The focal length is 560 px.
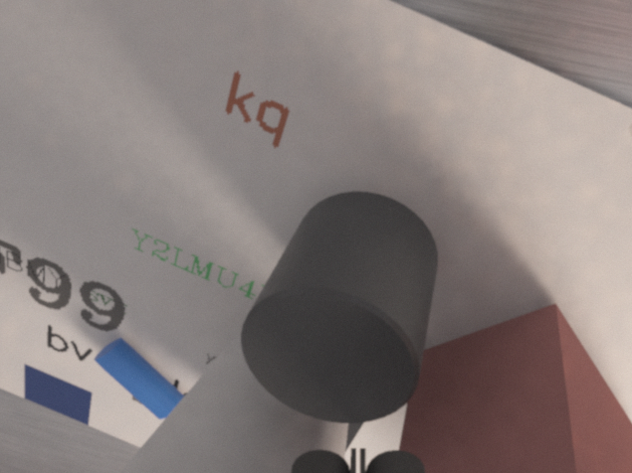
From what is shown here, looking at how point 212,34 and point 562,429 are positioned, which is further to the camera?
point 212,34

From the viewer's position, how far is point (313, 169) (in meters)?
0.172

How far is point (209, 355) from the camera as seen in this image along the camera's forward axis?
23.3 cm

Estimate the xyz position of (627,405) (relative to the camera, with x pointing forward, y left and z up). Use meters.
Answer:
(0.188, -0.108, -0.059)

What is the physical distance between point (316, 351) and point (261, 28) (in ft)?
0.287

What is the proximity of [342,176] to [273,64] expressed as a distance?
0.038m

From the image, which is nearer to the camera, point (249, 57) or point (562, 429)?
point (562, 429)

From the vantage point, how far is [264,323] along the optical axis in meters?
0.141

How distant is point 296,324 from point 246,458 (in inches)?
1.94

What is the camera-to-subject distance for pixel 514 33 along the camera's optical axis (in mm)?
137

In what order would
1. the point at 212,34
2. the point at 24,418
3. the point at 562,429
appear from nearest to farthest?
the point at 562,429 → the point at 212,34 → the point at 24,418

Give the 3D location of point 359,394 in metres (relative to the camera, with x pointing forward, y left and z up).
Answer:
(0.146, -0.011, -0.041)

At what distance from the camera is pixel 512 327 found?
0.582 feet

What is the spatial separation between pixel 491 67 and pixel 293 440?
0.401 ft

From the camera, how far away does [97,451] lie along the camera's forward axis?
30.1cm

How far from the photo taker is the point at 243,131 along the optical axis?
0.172 meters

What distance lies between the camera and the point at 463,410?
0.162 metres
